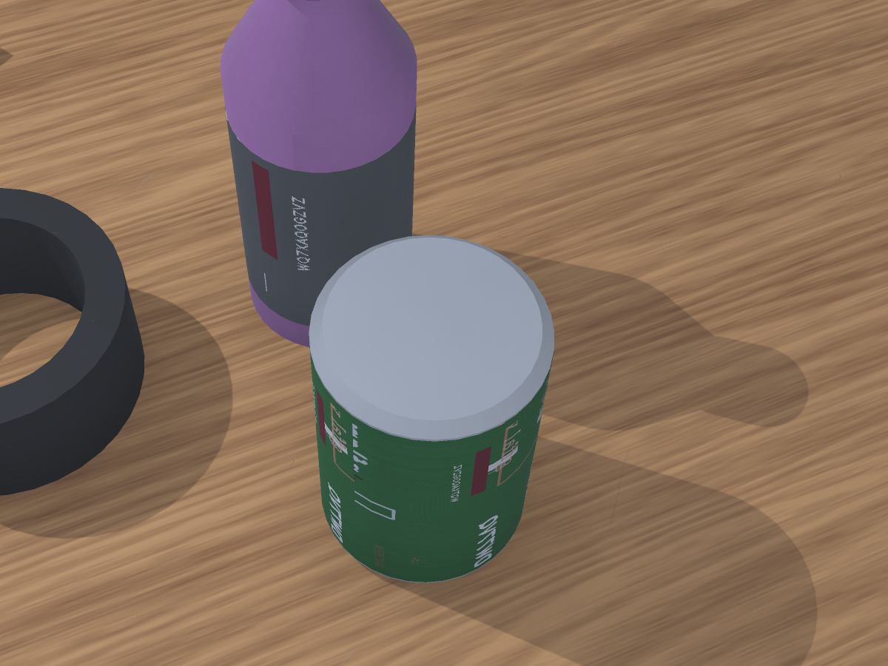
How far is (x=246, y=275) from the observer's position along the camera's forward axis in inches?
21.59

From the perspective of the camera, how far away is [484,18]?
0.636m

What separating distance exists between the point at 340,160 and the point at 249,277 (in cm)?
10.4

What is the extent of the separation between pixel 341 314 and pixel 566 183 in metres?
0.203

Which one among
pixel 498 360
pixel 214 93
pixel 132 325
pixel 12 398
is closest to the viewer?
pixel 498 360

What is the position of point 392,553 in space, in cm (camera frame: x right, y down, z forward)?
(-1.7, 7.4, 45.7)

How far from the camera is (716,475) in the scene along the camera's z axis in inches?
19.92

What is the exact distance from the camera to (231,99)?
43.6cm

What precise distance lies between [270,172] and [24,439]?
0.412 ft

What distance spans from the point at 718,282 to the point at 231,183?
207 mm

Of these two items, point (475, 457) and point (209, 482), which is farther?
point (209, 482)

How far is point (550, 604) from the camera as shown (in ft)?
1.559

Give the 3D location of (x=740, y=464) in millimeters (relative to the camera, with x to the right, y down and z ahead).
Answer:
(111, 49, 509)

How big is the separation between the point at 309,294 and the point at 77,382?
0.090m

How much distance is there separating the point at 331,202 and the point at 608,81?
20.9 cm

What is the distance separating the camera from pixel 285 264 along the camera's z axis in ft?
1.605

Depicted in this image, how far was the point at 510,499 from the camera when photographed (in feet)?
1.470

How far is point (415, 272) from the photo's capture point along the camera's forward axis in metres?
0.416

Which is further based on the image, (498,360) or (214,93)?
(214,93)

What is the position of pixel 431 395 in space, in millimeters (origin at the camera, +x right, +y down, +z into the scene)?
(-4, 18, 392)

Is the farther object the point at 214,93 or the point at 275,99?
the point at 214,93

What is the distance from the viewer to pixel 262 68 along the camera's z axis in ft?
1.389

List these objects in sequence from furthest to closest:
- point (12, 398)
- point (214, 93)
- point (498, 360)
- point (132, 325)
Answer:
point (214, 93) > point (132, 325) > point (12, 398) > point (498, 360)
